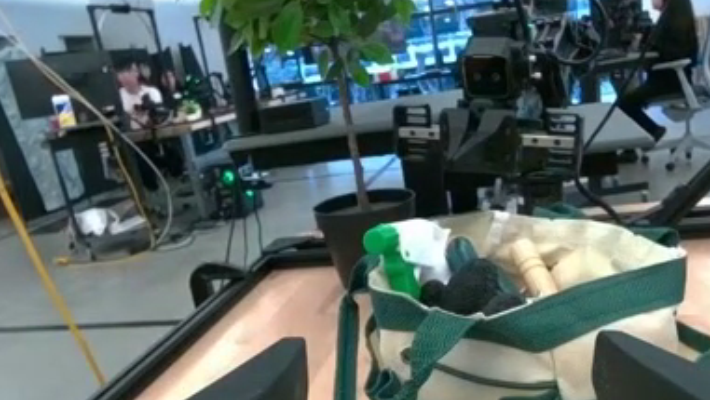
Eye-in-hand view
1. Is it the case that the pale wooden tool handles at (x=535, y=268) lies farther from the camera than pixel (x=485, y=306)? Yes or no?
Yes.
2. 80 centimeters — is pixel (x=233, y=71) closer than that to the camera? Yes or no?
No.
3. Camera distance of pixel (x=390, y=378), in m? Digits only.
0.279
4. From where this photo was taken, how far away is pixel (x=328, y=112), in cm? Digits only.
119.1
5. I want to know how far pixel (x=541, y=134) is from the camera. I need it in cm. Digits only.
54.4
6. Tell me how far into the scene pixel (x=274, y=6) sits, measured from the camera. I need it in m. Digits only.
0.580
